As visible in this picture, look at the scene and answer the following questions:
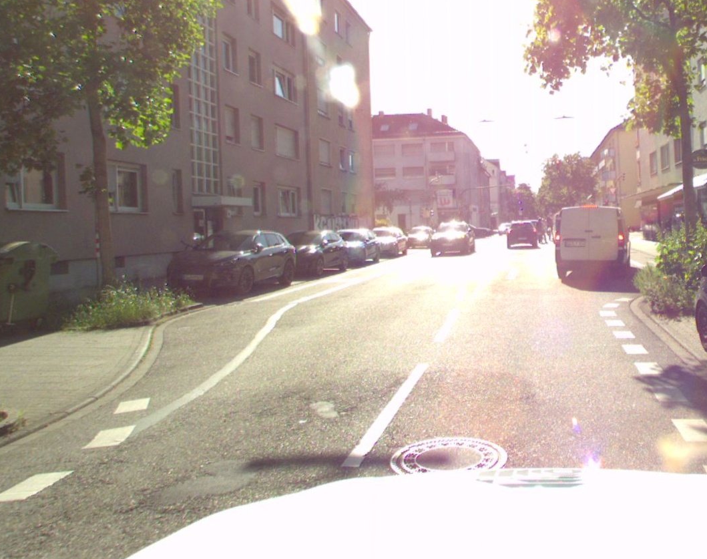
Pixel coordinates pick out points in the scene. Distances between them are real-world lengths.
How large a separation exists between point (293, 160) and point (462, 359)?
2707 cm

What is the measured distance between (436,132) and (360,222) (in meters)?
38.3

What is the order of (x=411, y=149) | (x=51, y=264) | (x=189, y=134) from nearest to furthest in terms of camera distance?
1. (x=51, y=264)
2. (x=189, y=134)
3. (x=411, y=149)

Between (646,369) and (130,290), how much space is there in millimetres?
10110

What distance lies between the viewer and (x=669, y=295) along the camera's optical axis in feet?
33.2

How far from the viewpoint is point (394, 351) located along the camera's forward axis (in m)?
8.20

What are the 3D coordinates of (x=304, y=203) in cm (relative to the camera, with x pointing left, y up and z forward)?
(214, 380, 3403)

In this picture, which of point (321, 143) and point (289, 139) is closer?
point (289, 139)

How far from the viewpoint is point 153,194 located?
21.9 meters

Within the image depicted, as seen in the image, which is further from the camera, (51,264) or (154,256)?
(154,256)

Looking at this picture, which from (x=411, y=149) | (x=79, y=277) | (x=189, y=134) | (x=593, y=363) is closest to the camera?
(x=593, y=363)

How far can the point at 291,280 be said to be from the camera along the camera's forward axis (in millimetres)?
20133

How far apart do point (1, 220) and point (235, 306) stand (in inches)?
208

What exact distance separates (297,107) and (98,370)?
26.0m

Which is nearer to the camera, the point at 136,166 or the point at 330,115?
the point at 136,166

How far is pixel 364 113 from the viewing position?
4581cm

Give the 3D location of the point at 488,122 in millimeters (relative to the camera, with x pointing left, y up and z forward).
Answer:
(-8849, 10098, 41096)

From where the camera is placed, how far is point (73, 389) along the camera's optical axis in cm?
792

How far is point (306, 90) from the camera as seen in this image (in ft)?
113

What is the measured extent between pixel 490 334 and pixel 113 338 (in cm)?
605

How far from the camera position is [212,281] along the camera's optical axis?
16965 mm

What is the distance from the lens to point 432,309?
11885mm

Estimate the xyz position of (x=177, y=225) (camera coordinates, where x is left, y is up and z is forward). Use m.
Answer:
(5.37, 1.81, 23.13)
